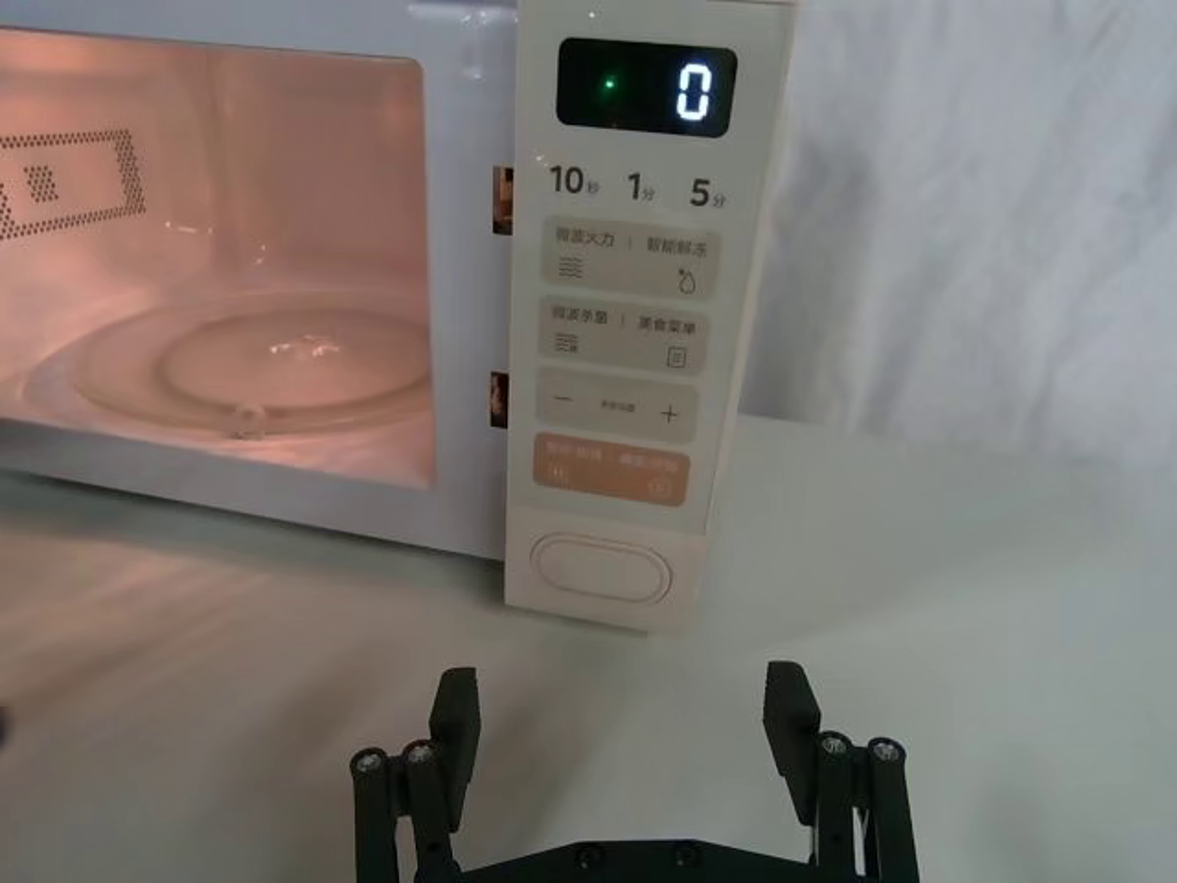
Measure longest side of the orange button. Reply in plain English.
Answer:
Taking its longest dimension, the orange button measures about 0.059 metres.
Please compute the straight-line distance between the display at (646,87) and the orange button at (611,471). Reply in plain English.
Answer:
The display and the orange button are 0.130 metres apart.
